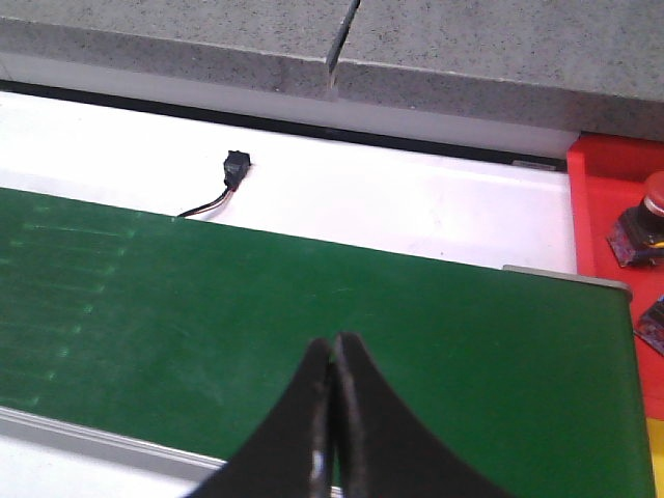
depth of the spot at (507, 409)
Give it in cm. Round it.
The depth is 27 centimeters.

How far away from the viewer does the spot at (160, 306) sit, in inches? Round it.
Estimated at 12 inches.

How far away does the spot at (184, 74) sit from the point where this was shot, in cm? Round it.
About 48 centimeters from the camera.

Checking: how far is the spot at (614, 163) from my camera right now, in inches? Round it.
Looks like 18 inches.

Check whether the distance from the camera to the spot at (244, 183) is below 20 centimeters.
Nope.

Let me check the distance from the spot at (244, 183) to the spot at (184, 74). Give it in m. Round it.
My estimate is 0.12 meters.

